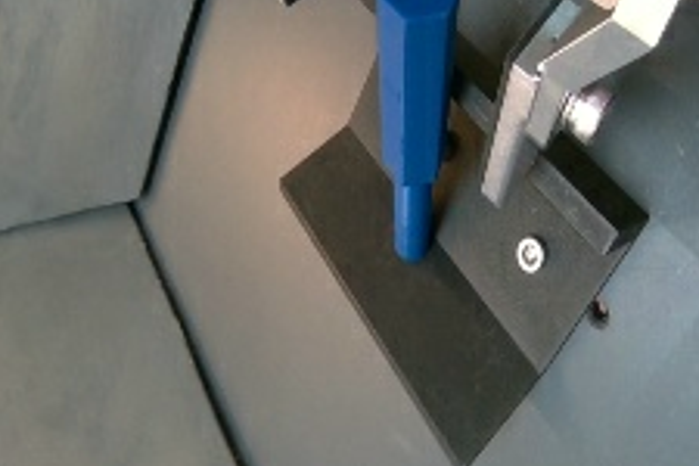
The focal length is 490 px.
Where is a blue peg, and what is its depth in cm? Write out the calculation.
Pixel: (411, 94)
Edge pixels: (380, 108), (445, 108)
Span in pixels = 445 - 380 = 65 px
Actual span ≈ 2.0 cm
Distance = focal length * actual span / span in pixels = 490 * 2.0 / 65 = 15.1 cm
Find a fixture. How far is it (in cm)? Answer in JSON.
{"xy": [476, 318], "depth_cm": 19.0}
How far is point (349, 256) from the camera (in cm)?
20.4
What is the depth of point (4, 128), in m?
0.356
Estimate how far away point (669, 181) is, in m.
0.159
